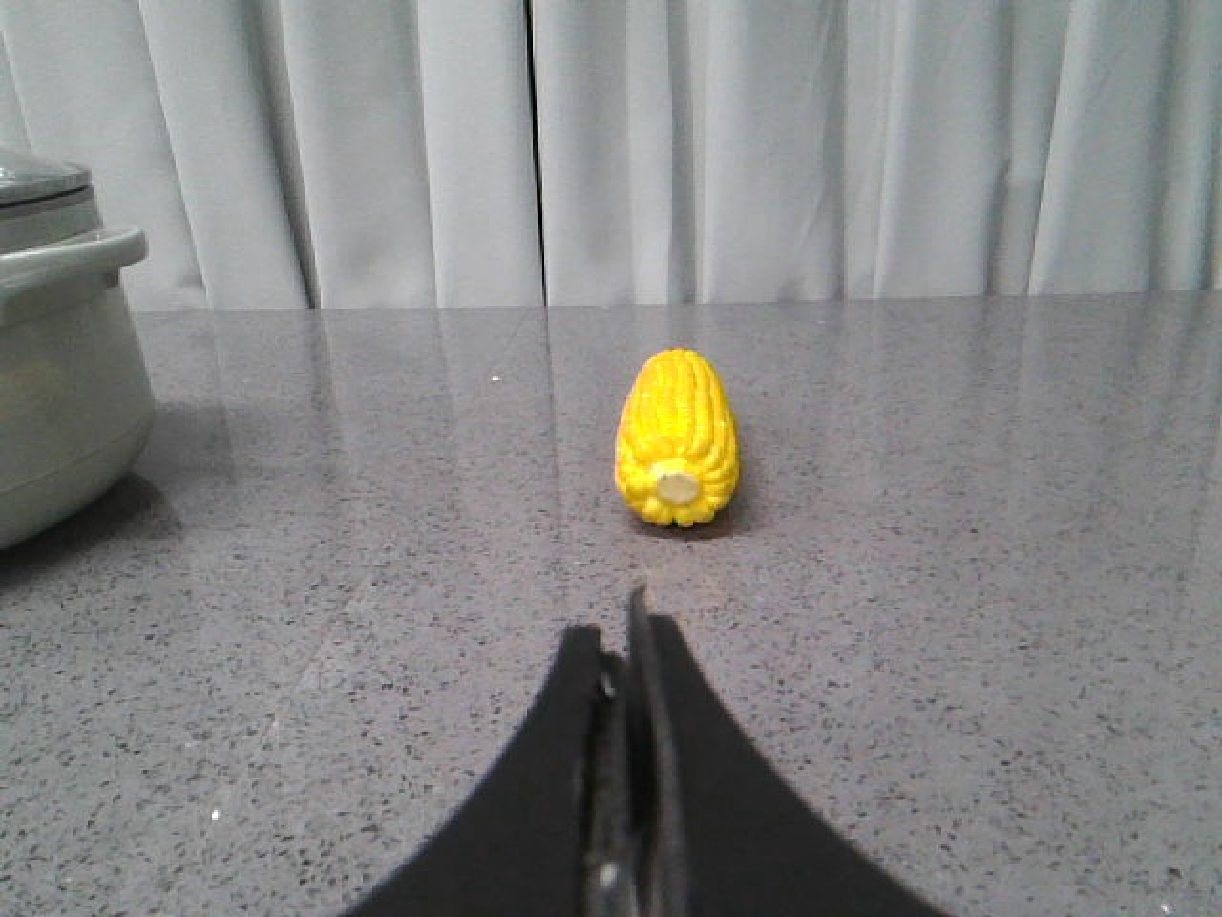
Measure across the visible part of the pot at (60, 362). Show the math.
Physical span ~ 14.1 cm
Opposite edges: (77, 167), (77, 509)
Span in pixels = 509 - 167 = 342 px
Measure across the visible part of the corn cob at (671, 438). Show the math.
Physical span ~ 5.1 cm
Opposite edges: (615, 438), (737, 438)
Span in pixels = 737 - 615 = 122 px
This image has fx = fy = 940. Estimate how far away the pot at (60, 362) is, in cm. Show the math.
Distance = focal length * physical span / span in pixels = 940 * 14.1 / 342 = 38.8 cm
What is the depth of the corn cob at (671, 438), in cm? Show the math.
Distance = focal length * physical span / span in pixels = 940 * 5.1 / 122 = 39.3 cm
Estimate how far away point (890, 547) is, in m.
0.366
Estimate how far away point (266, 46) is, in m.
0.720
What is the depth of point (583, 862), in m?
0.068
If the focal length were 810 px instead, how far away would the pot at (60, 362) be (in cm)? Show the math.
Distance = focal length * physical span / span in pixels = 810 * 14.1 / 342 = 33.4 cm
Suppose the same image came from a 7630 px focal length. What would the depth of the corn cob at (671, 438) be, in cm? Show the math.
Distance = focal length * physical span / span in pixels = 7630 * 5.1 / 122 = 319.0 cm
